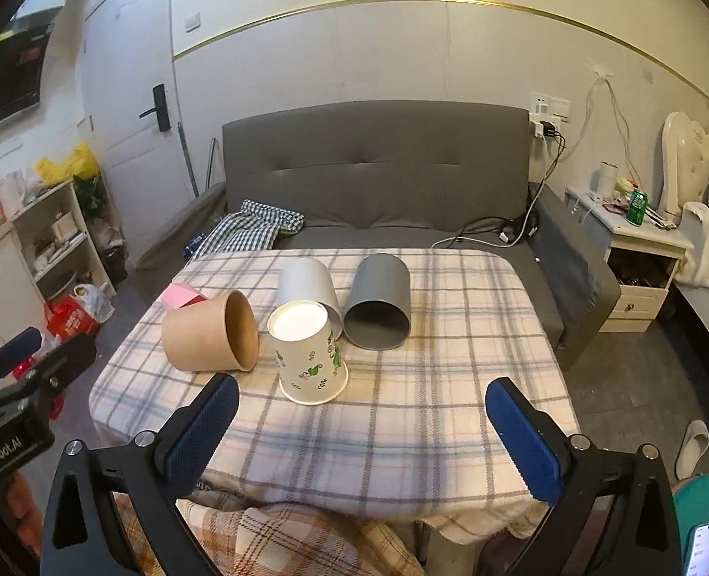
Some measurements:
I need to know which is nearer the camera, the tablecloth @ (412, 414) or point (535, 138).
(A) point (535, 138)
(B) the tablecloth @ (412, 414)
B
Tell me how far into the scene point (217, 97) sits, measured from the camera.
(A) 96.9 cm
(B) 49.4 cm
A
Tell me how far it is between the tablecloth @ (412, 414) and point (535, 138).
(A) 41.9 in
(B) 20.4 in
A
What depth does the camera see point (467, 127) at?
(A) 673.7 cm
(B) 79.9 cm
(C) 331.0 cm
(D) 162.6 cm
B
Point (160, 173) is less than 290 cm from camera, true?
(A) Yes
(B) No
A
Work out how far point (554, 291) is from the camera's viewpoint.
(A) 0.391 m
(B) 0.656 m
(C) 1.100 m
B
